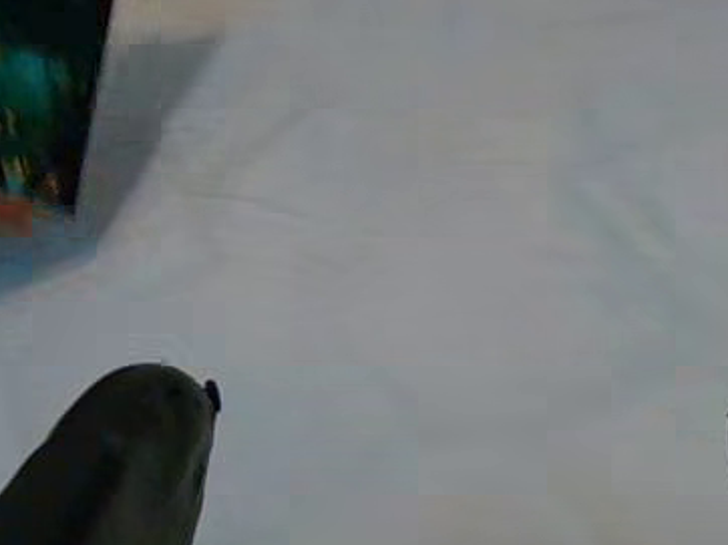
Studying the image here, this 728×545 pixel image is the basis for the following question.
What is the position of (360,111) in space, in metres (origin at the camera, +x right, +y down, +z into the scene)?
(-0.001, -0.073, 0.380)

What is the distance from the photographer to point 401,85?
394mm

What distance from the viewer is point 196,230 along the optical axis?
327 millimetres

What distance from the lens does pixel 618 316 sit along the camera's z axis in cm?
26.6

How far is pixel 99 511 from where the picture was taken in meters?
0.069

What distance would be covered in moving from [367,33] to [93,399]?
1.243ft

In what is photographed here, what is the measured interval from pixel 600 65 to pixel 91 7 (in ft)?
0.738

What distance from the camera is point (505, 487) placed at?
0.229 metres

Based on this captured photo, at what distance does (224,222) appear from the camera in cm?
33.0

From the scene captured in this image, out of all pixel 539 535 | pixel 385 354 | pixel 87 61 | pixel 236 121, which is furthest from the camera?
pixel 236 121

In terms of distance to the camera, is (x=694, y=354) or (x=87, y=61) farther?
(x=87, y=61)

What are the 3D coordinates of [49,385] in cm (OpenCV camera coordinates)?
(-10.6, 3.9, 28.1)

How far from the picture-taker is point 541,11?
43.9 centimetres

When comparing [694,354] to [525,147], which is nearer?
[694,354]

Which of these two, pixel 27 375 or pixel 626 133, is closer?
pixel 27 375

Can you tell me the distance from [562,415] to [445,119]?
168 millimetres

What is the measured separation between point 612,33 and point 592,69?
40 millimetres

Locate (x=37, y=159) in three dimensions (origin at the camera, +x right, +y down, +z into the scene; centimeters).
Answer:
(-12.3, -4.2, 32.1)

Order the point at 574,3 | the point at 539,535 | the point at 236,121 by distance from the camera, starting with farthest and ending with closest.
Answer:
the point at 574,3
the point at 236,121
the point at 539,535

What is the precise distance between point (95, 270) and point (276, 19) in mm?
208

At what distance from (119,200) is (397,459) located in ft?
0.579

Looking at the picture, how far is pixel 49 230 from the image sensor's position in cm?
34.0

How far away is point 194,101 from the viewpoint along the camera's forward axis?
0.403 meters
